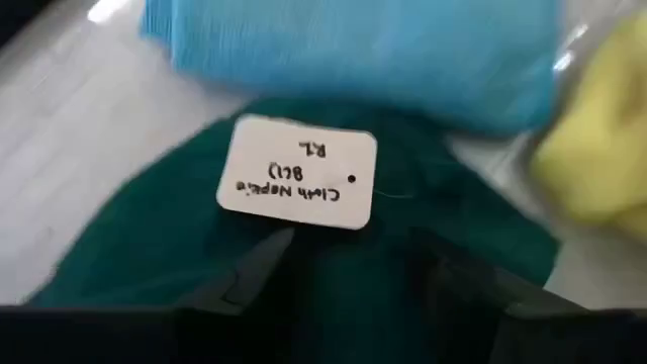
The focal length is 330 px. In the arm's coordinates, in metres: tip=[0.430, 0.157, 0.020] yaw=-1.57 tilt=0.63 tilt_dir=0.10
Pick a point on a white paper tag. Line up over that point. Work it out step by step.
White paper tag: at (296, 173)
Where the gripper would land: (355, 241)
Error right in the image ~ -0.018 m
Error up in the image ~ 0.019 m
Image right, in the arm's axes = (cos(yaw), sin(yaw)) = (cos(-1.57), sin(-1.57)) = (0.001, -1.000)
Image up, in the arm's axes = (-sin(yaw), cos(yaw)) = (1.000, 0.001)
Move = error right * image right + error up * image up = -0.018 * (0.001, -1.000) + 0.019 * (1.000, 0.001) = (0.019, 0.018) m
Goal = tip + move = (0.430, 0.157) + (0.019, 0.018) = (0.449, 0.175) m
Length of the move = sqrt(0.019**2 + 0.018**2) = 0.026 m
Already lined up (within 0.02 m)? 0.026 >= 0.02, so no
